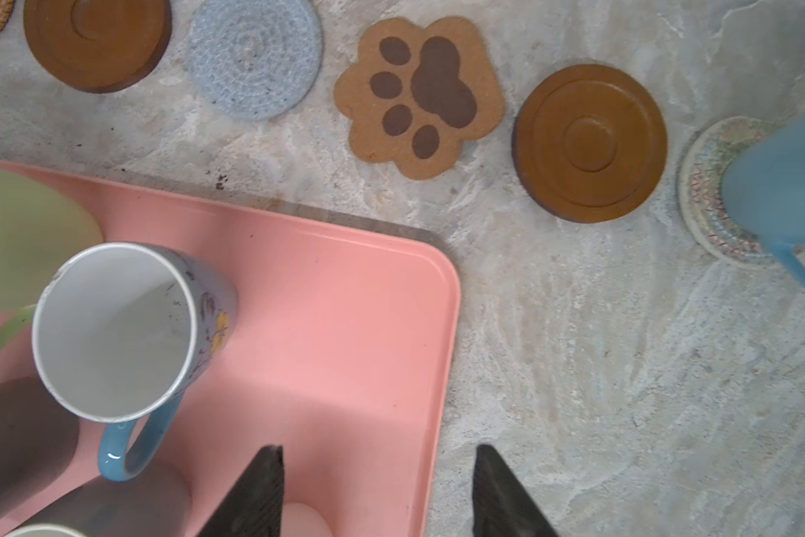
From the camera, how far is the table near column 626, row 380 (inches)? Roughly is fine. about 12 inches
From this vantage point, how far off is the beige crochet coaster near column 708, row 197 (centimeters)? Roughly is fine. about 30 centimeters
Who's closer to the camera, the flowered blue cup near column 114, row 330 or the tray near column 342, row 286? the flowered blue cup
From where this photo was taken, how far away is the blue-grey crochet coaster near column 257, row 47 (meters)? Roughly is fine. about 0.32 meters
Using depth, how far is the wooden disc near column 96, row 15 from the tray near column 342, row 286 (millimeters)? about 275 millimeters
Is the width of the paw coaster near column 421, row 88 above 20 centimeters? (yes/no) no
